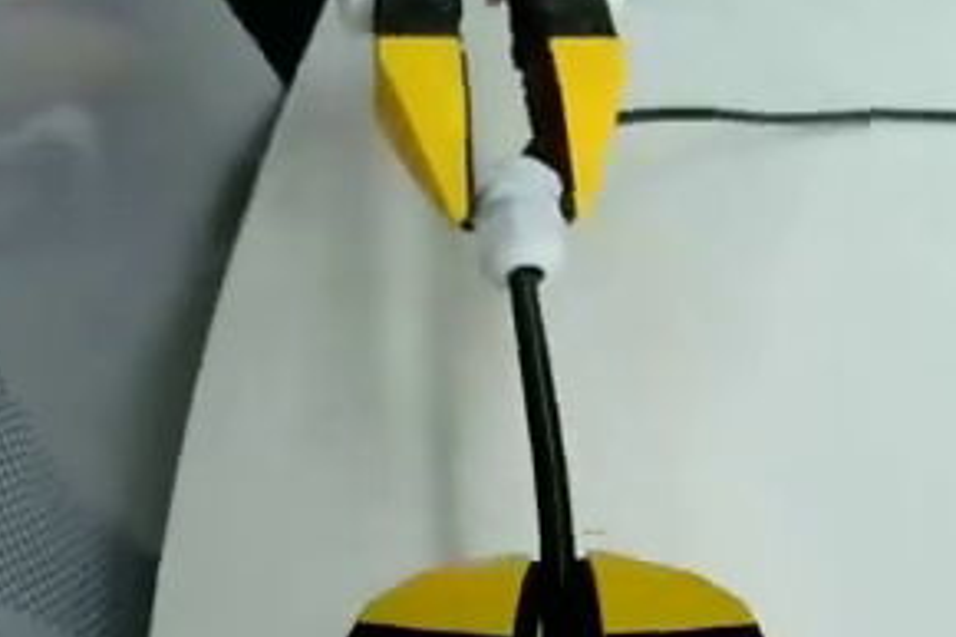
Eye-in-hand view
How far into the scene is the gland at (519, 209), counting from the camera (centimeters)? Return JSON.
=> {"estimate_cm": 15.6}
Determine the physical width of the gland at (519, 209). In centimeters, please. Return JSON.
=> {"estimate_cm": 2.0}
